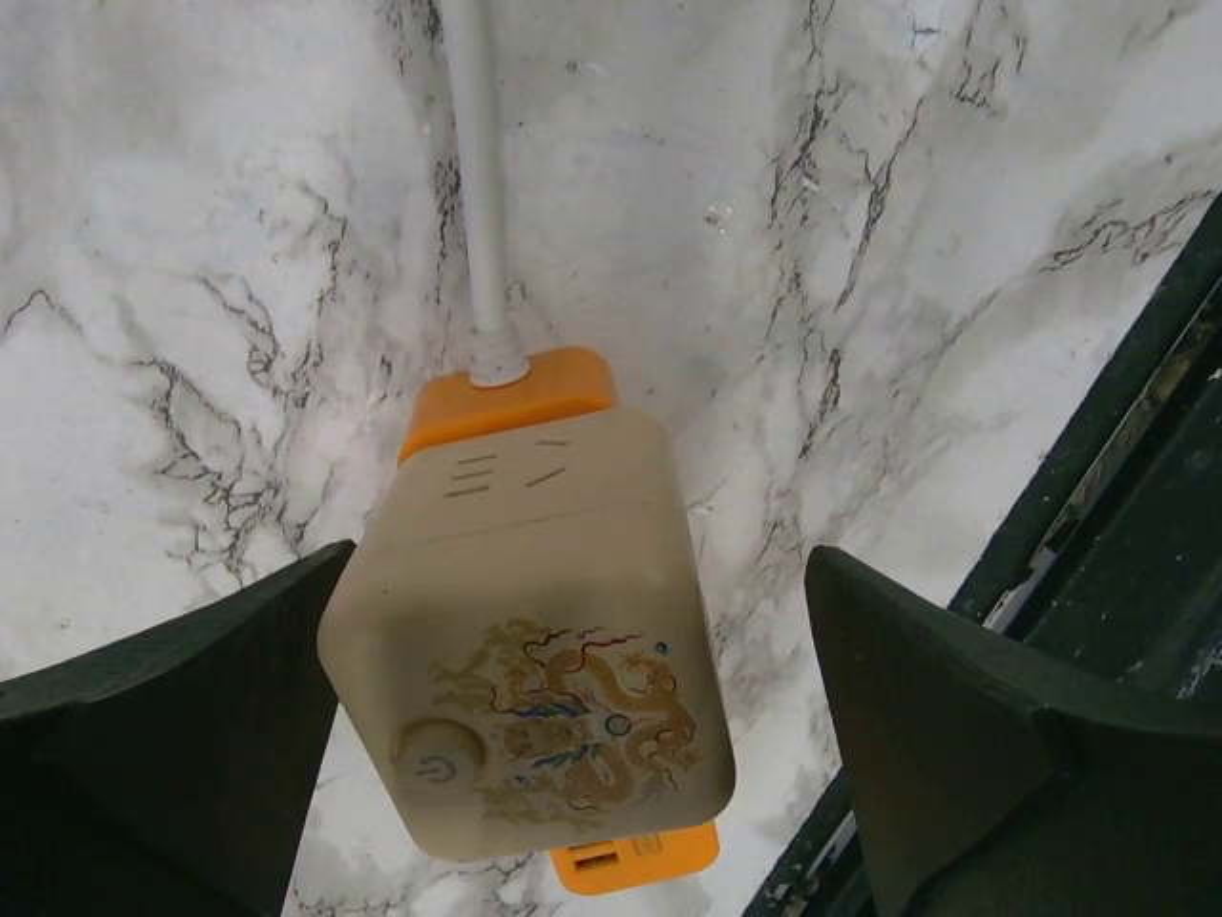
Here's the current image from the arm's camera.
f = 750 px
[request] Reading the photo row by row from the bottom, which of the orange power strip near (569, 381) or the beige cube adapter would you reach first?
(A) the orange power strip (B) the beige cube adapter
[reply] (B) the beige cube adapter
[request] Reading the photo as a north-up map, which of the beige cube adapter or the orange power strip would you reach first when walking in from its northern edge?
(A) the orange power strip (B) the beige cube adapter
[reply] (A) the orange power strip
